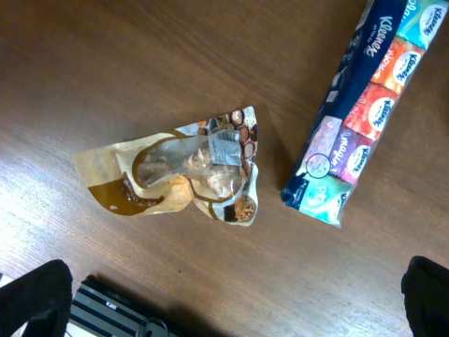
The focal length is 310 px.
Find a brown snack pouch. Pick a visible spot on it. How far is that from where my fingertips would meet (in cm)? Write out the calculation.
Where the fingertips would meet: pixel (249, 277), depth ≈ 9.5 cm
Brown snack pouch: pixel (187, 164), depth ≈ 35.7 cm
Ahead = object depth − fingertip depth = 35.7 − 9.5 = 26.2 cm
Right of the fingertips ≈ -7.5 cm
Down from the fingertips ≈ -4.0 cm
Distance = √(ahead² + right² + down²) = √(26.2² + (-7.5)² + (-4.0)²) = 27.5 cm
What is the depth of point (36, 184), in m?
0.398
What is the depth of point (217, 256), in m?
0.409
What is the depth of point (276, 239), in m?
0.405
